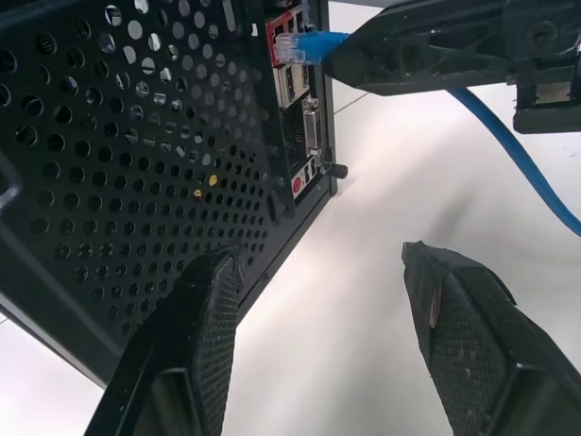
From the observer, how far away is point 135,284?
134mm

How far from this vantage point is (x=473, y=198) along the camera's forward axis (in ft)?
0.825

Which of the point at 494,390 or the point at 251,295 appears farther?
the point at 251,295

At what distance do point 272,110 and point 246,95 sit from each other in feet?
0.069

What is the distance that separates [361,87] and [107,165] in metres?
0.094

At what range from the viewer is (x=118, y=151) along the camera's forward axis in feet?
0.374

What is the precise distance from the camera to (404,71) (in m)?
0.124

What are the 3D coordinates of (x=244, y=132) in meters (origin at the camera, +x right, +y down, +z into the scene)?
(-0.020, -0.038, 0.165)

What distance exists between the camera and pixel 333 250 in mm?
237

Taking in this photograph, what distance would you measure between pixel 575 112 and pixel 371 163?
0.192 metres

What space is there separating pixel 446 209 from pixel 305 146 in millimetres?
106

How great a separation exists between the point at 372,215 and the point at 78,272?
0.614ft

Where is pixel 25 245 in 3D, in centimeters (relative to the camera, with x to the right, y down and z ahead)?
(-7.0, 0.7, 9.8)

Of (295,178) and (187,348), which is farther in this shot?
(295,178)

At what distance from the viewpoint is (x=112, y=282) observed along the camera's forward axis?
0.409ft

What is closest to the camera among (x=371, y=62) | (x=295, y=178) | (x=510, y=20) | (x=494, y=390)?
(x=494, y=390)

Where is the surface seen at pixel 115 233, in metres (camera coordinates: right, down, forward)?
(-0.057, 0.005, 0.120)

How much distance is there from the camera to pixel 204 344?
6.6 centimetres

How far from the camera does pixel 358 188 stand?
0.910 feet

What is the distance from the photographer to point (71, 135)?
0.330 ft

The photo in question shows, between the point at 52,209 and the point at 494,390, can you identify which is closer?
the point at 494,390

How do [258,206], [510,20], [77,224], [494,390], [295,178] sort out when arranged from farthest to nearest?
[295,178]
[258,206]
[77,224]
[510,20]
[494,390]

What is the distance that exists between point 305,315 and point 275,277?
33 millimetres
